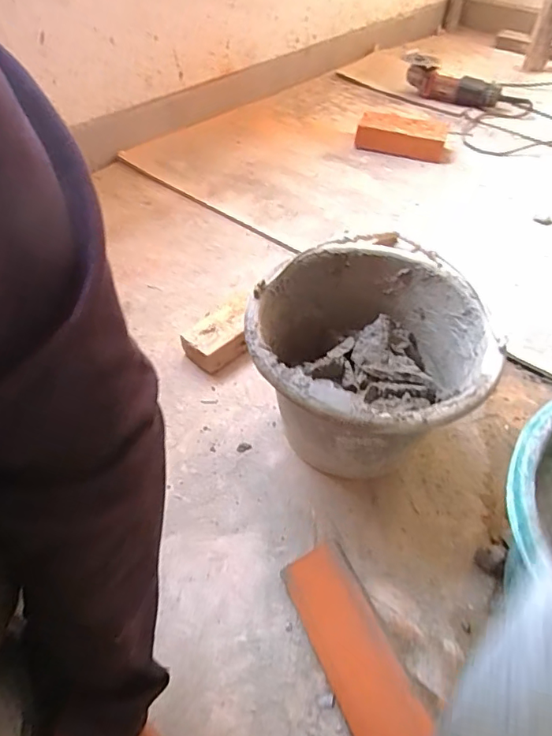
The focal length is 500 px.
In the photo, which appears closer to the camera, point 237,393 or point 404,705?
point 404,705

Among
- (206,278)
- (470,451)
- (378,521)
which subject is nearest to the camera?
(378,521)

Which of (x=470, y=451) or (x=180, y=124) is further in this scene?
(x=180, y=124)

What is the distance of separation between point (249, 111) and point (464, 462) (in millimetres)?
1028

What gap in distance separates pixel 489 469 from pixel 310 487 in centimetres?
20.6

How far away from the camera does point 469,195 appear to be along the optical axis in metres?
1.00

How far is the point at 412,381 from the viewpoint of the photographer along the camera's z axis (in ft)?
1.65

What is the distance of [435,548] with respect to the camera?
509mm

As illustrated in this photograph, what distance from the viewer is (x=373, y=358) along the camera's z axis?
1.765ft

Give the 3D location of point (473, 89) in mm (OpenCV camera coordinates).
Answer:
(505, -713, 1275)

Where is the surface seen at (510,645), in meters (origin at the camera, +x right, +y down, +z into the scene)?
(0.076, 0.090, 0.162)

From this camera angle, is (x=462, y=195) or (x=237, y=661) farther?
(x=462, y=195)

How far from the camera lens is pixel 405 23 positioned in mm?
1596

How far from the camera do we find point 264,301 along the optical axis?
508 millimetres

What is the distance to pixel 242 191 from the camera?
972 mm

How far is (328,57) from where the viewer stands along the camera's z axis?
4.732 feet

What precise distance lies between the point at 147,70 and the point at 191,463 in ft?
2.77

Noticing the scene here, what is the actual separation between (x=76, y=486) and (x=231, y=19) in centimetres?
119.3

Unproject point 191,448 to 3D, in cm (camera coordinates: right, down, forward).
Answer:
(-9.8, 9.3, 57.6)

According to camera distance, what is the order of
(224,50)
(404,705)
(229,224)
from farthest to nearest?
(224,50)
(229,224)
(404,705)

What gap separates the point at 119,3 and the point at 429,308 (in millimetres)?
820

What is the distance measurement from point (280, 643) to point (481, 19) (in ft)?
7.15

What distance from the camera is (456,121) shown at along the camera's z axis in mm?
1254
